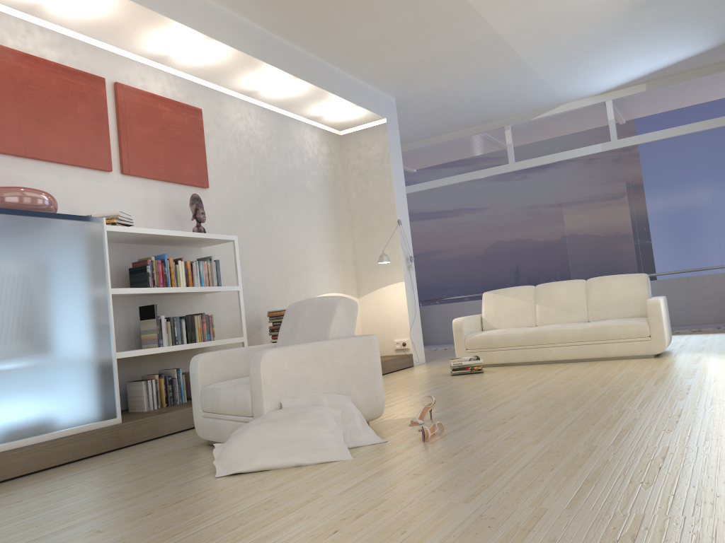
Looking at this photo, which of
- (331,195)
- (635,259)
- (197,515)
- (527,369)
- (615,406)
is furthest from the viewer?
(635,259)

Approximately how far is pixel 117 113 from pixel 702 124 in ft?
24.7

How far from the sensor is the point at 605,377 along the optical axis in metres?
5.04

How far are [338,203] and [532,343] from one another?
10.3 ft

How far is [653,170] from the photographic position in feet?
29.4

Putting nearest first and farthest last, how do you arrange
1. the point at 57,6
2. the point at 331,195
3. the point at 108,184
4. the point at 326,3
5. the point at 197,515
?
the point at 197,515 < the point at 57,6 < the point at 108,184 < the point at 326,3 < the point at 331,195

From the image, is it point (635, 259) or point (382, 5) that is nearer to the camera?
point (382, 5)

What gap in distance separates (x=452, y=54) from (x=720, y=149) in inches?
163

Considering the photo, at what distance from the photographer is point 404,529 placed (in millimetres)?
2028

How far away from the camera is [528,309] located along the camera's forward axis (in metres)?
7.24

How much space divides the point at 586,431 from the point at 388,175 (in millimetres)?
5463

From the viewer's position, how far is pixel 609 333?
6235 mm

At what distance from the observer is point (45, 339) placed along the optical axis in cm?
381

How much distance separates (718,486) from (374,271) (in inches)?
246

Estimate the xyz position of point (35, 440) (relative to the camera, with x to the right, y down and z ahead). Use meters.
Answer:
(-1.91, 0.99, 3.67)

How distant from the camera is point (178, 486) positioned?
2.93 m

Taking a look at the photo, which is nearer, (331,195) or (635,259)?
(331,195)

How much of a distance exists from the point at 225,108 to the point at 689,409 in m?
5.11

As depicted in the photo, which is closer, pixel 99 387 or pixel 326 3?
pixel 99 387

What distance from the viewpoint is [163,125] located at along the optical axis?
5.72 metres

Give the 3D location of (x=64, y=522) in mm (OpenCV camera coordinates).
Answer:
(-1203, 1014, 2531)

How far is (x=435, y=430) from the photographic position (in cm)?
342

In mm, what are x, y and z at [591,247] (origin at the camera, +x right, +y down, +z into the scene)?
(3417, -364, 9367)
